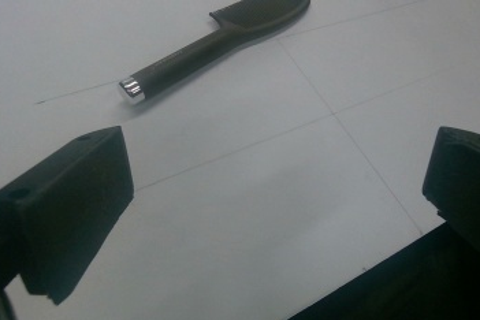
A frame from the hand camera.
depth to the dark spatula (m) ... 0.269
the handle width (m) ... 0.019
